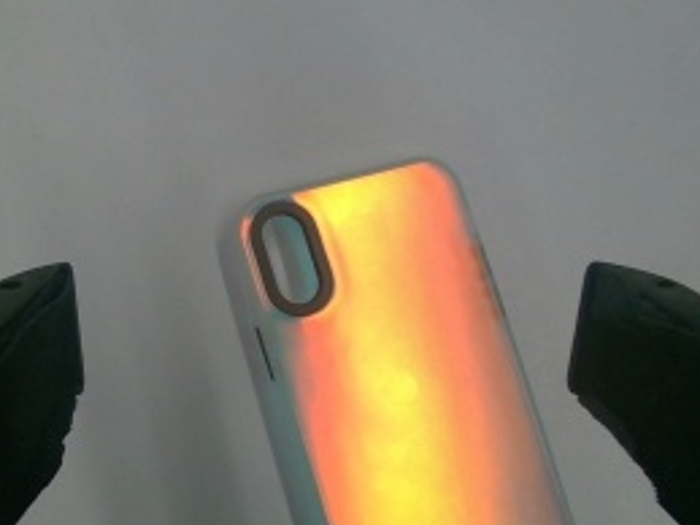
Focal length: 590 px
(1) Checking: how far is the spot at (44, 101) from my camera right now? A rough figure will do. Don't use digits.
Solution: sixteen centimetres
(2) the depth at the spot at (439, 71)? A rough figure will do. Don't use digits.
Solution: twenty-one centimetres
(3) Looking at this photo, would you say the spot at (90, 201) is nearer to the camera than the spot at (360, 293)? (yes/no)
Solution: yes
(4) In this picture, how far from the camera is the spot at (558, 69)? A rough figure will do. Don't use digits.
Solution: twenty-three centimetres
